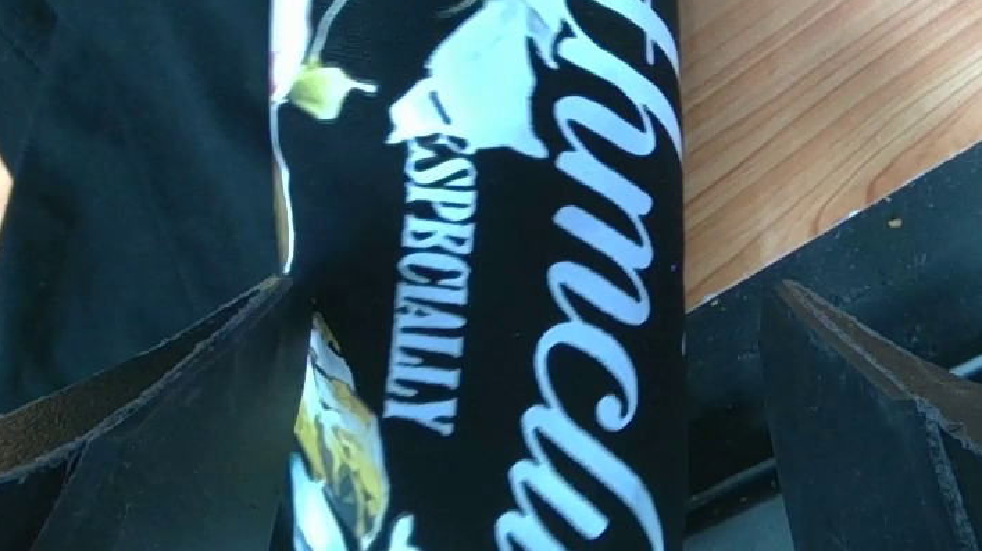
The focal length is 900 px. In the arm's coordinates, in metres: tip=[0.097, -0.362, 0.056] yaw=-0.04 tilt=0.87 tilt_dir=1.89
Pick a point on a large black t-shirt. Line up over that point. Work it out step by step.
Large black t-shirt: pixel (525, 81)
Going straight down, the gripper lands at: (534, 308)
Gap right in the image ≈ 0.001 m
Gap up in the image ≈ 0.037 m
Image right, in the arm's axes = (cos(yaw), sin(yaw)) = (cos(-0.04), sin(-0.04)) = (0.999, -0.040)
Image up, in the arm's axes = (-sin(yaw), cos(yaw)) = (0.040, 0.999)
Move = gap right * image right + gap up * image up = 0.001 * (0.999, -0.040) + 0.037 * (0.040, 0.999) = (0.002, 0.037) m
Target = tip + move = (0.097, -0.362) + (0.002, 0.037) = (0.099, -0.325) m
Distance to move = sqrt(0.002^2 + 0.037^2) = 0.037 m
Lined up before moving (within 0.02 m)? 0.037 >= 0.02, so no
